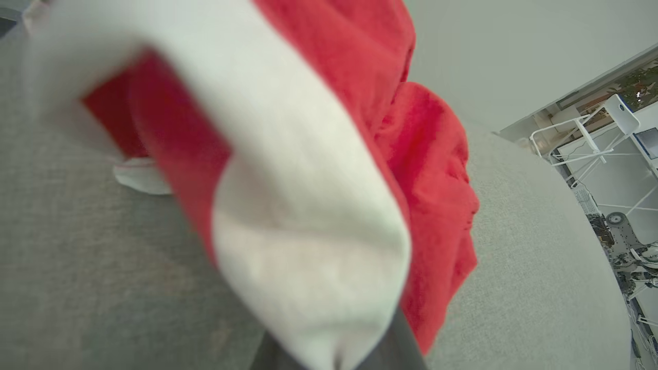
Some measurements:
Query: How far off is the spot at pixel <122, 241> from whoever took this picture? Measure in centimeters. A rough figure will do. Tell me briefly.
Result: From the lens, the spot at pixel <122, 241> is about 9 centimeters away.
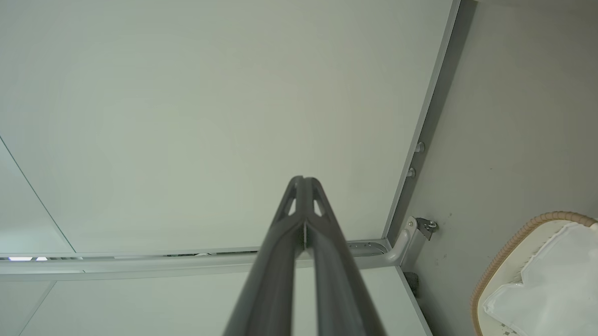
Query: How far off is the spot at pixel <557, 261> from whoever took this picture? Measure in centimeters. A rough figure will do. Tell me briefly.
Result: From the lens, the spot at pixel <557, 261> is about 35 centimeters away.
